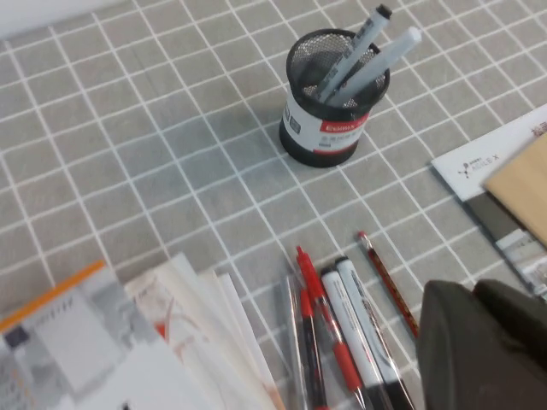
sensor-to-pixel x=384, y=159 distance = 21.0 inches
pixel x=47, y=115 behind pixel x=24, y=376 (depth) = 6.3 inches
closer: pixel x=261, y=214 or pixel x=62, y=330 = pixel x=62, y=330
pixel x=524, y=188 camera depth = 20.5 inches
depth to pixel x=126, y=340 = 15.1 inches
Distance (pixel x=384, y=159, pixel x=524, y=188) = 5.5 inches
